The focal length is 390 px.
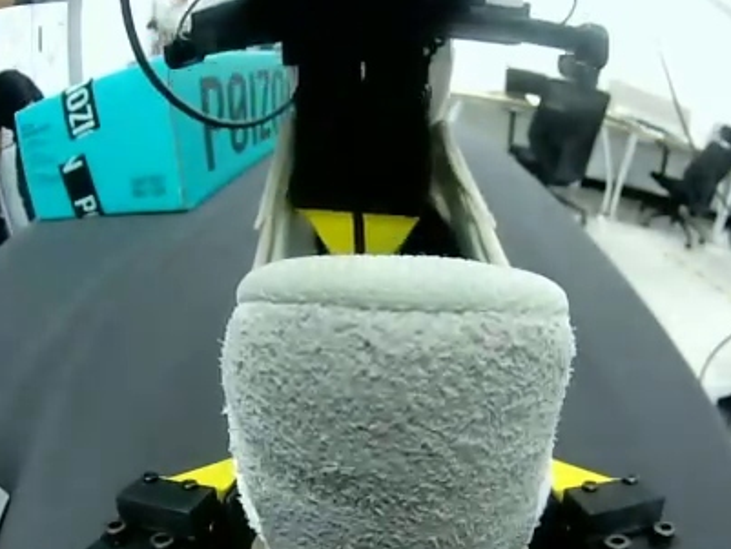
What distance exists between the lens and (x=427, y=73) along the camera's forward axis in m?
0.107

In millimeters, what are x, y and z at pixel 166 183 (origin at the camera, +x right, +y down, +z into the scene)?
(-199, -95, 343)

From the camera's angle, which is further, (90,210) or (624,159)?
(624,159)

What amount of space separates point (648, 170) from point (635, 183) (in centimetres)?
18.0

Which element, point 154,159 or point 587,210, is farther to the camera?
point 587,210

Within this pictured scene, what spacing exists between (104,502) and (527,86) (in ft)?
10.022

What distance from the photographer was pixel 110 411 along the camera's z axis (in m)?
0.151

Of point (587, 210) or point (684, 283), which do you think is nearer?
point (684, 283)

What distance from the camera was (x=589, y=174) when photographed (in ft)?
9.477

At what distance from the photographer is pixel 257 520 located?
6.0 cm

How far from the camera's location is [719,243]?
2.345 m

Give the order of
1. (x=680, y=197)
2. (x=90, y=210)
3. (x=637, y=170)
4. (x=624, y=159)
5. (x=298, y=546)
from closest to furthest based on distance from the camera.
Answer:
(x=298, y=546) < (x=90, y=210) < (x=680, y=197) < (x=624, y=159) < (x=637, y=170)

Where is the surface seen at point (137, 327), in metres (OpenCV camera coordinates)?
(-0.141, 0.029, 0.206)

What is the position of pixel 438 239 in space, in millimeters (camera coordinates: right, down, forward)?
(28, -14, 146)

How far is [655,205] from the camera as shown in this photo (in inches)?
105.17

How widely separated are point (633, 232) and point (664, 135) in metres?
0.961

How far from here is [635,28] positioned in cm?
225.1

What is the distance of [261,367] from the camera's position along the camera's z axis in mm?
57

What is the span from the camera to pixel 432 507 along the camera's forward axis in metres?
0.054

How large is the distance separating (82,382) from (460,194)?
0.687 ft

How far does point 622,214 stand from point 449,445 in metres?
3.281

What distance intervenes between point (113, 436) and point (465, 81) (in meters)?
3.126

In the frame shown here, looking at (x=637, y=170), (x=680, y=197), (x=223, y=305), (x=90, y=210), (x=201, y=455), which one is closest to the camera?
(x=201, y=455)
